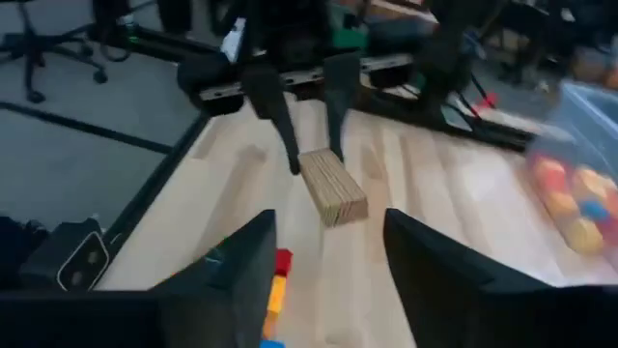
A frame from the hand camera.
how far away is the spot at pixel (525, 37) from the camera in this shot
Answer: Its depth is about 3.56 m.
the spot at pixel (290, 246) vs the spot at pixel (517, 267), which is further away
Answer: I'd go with the spot at pixel (517, 267).
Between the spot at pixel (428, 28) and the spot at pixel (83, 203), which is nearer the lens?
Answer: It looks like the spot at pixel (428, 28) is nearer.
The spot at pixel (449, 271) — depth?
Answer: The depth is 0.07 m.
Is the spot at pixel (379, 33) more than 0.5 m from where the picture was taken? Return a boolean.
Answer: False
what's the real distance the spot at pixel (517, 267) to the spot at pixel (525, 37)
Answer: Roughly 4.23 m.
